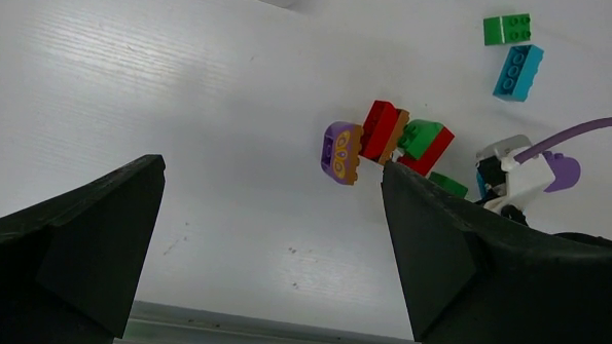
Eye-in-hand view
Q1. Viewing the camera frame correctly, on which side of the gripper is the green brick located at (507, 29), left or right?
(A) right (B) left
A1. A

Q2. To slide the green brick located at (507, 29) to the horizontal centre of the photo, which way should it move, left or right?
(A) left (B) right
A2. A

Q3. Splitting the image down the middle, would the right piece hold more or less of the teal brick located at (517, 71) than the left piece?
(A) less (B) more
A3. B

